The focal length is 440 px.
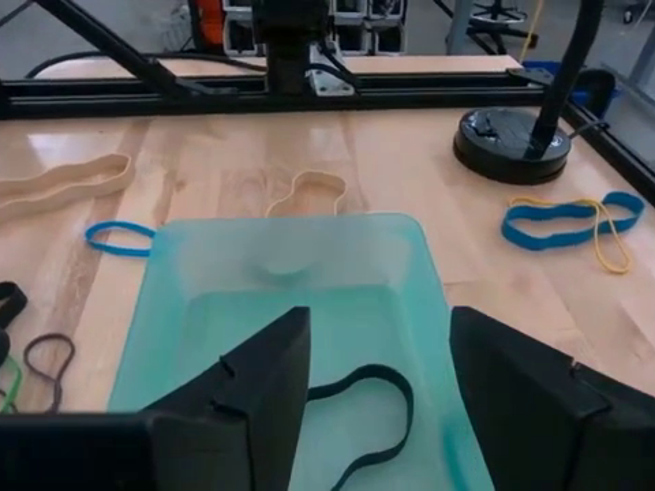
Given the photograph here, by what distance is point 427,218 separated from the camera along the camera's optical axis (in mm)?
421

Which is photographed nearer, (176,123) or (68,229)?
(68,229)

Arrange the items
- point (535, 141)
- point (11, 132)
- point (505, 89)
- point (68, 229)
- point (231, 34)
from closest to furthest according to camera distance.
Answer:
point (68, 229) < point (535, 141) < point (11, 132) < point (505, 89) < point (231, 34)

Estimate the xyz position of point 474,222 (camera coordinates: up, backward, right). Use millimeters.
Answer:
(21, -419, 140)

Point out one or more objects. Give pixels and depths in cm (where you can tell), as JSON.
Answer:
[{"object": "tan band", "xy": [48, 184]}, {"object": "bin", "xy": [284, 295], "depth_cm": 34.9}]

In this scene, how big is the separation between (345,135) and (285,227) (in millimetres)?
252

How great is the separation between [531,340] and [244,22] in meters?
2.269

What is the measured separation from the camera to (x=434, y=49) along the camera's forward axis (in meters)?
2.701

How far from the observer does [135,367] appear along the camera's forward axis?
0.248 metres

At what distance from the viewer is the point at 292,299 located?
346 mm

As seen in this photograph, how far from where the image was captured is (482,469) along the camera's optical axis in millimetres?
247

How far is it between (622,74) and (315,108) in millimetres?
2863

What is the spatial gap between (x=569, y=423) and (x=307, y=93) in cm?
55.5

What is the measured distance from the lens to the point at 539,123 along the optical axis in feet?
1.585

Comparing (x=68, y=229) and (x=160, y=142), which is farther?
(x=160, y=142)

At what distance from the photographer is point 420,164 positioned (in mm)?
490

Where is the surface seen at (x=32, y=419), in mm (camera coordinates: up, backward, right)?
(-14, -36, -24)

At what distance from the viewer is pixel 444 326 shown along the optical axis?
0.883 ft
